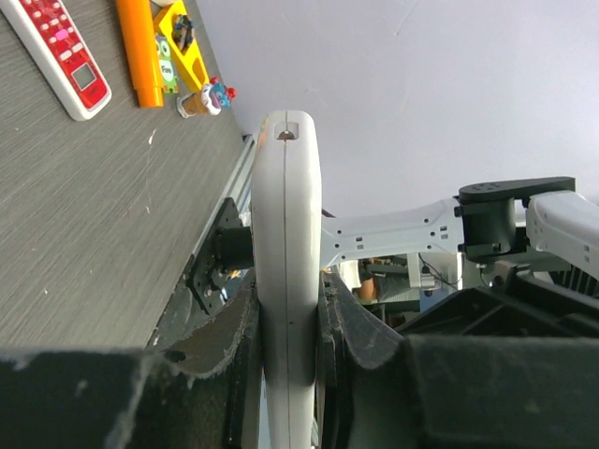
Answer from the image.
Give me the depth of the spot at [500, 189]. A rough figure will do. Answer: around 48 cm
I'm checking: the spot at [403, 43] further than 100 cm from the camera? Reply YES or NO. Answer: NO
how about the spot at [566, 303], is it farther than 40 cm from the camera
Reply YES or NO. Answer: NO
